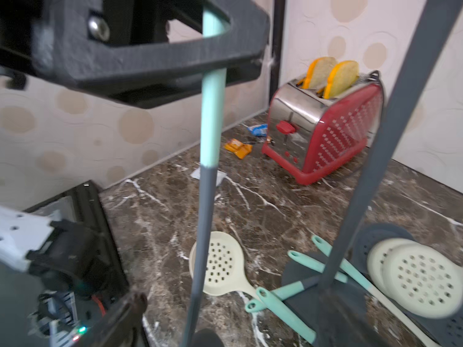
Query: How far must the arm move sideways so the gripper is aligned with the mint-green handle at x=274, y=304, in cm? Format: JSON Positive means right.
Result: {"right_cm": 7.0}
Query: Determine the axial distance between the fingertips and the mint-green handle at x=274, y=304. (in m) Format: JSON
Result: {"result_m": 0.152}
